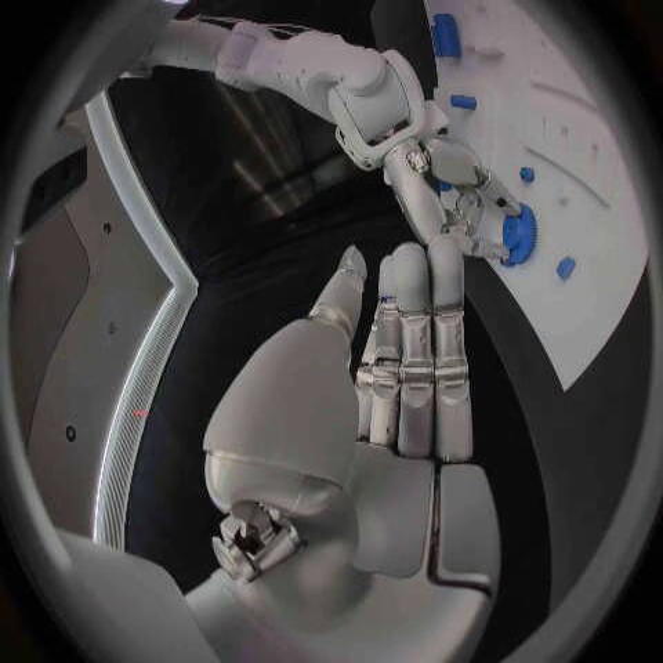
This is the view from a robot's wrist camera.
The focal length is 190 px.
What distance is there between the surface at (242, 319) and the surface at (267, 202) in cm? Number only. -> 61.3
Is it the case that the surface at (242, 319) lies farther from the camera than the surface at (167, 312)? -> No
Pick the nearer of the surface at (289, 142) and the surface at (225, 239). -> surface at (289, 142)
